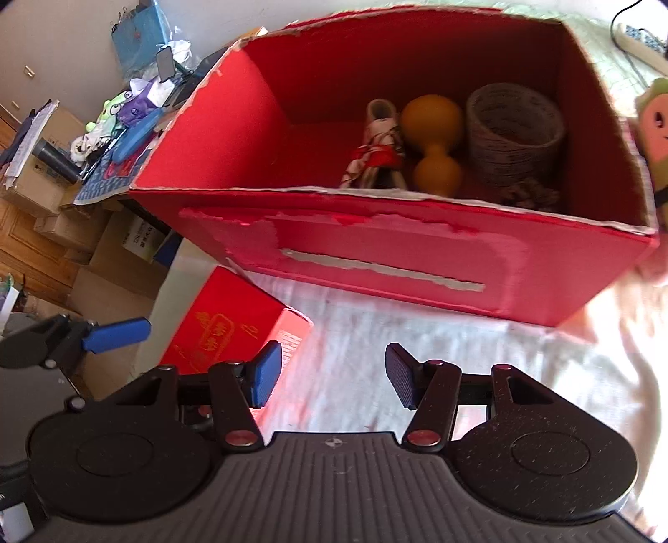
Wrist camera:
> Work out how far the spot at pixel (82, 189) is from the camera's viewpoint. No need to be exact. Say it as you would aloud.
twenty-five inches
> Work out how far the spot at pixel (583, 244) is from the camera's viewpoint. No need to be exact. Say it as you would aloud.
four inches
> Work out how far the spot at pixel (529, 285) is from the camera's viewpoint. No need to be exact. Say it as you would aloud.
five inches
